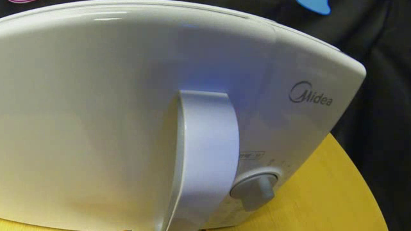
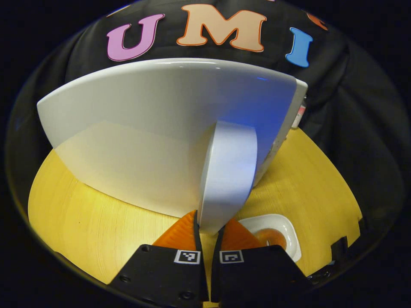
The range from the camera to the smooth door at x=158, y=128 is 8.5 cm.
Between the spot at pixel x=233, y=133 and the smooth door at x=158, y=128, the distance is 4.9 cm.
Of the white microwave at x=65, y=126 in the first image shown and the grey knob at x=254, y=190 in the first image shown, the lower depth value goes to the white microwave.
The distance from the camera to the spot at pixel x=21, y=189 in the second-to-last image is 10.1 cm.
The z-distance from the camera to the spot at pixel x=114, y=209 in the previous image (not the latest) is 13.7 cm.
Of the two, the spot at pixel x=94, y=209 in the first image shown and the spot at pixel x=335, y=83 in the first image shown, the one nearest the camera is the spot at pixel x=335, y=83 in the first image shown.
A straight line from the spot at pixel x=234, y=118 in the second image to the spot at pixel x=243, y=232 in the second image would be 9.3 cm long.
